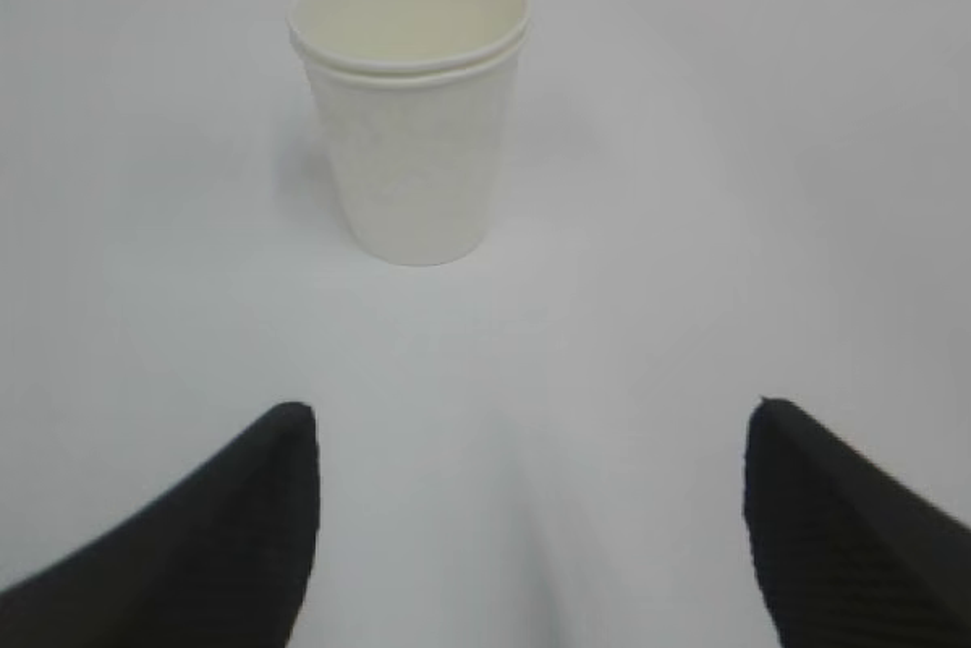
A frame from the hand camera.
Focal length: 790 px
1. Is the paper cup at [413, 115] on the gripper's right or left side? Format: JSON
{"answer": "left"}
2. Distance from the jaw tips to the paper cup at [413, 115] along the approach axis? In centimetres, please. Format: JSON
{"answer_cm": 12.5}
